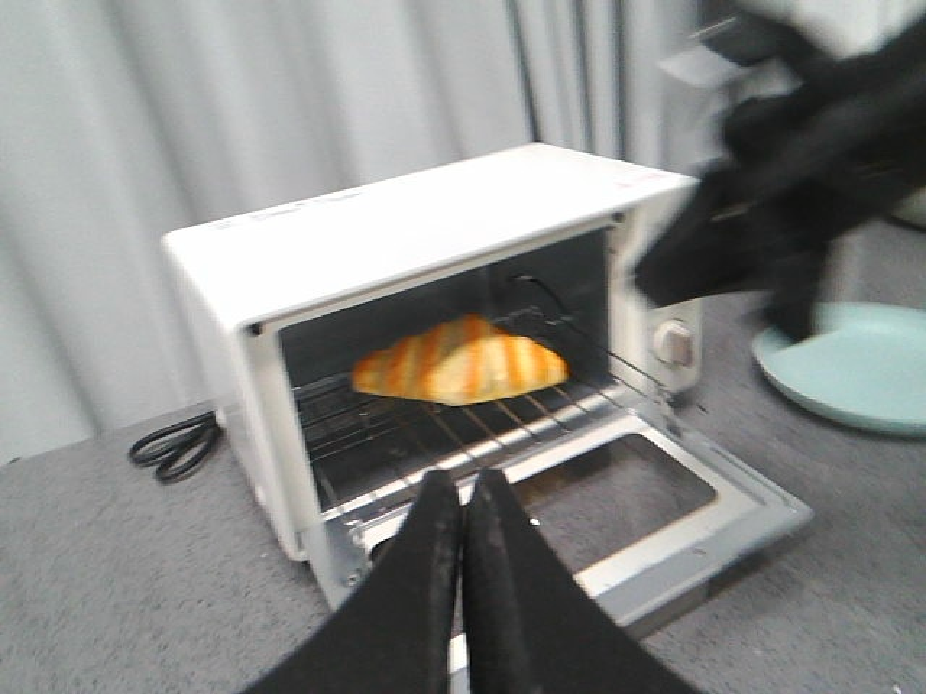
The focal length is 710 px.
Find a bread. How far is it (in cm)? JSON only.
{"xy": [465, 362], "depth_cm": 49.3}
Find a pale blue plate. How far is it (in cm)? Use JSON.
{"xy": [857, 375], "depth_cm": 62.4}
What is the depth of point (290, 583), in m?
0.480
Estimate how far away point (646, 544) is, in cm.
43.6
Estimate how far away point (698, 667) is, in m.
0.394
